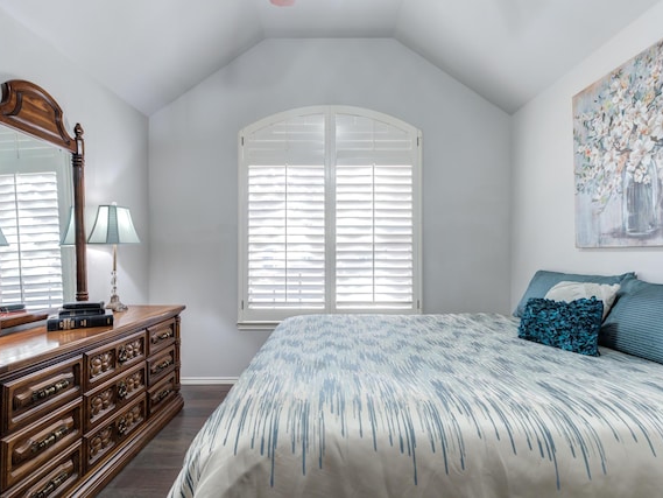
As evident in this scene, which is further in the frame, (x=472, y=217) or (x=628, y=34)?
(x=472, y=217)

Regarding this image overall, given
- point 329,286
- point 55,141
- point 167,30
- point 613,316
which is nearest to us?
point 613,316

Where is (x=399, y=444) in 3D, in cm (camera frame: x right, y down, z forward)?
(17, 49, 95)

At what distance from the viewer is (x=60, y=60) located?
2.26 meters

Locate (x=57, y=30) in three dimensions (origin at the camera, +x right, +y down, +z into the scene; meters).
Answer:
(-1.53, -1.22, 2.13)

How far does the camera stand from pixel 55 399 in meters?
1.56

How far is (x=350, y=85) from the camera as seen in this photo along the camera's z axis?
11.1 ft

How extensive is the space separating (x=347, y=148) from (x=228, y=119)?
1.09 metres

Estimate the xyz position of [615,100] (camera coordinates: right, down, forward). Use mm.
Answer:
(1590, -828, 2135)

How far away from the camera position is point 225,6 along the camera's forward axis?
8.95ft

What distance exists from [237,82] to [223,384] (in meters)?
2.66

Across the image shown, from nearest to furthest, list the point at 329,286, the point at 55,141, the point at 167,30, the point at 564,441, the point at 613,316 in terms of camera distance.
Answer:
the point at 564,441 < the point at 613,316 < the point at 55,141 < the point at 167,30 < the point at 329,286

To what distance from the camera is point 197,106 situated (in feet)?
11.1

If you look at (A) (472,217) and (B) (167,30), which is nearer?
(B) (167,30)

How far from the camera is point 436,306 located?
3.39 metres

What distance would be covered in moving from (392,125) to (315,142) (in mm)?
696

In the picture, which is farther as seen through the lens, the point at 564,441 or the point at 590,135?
the point at 590,135

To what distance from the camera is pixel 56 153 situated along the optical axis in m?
2.18

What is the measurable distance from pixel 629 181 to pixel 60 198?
3.14 m

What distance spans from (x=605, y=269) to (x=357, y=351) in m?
1.63

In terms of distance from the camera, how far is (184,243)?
11.0 ft

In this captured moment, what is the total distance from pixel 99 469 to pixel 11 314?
858mm

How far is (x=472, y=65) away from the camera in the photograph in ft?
10.1
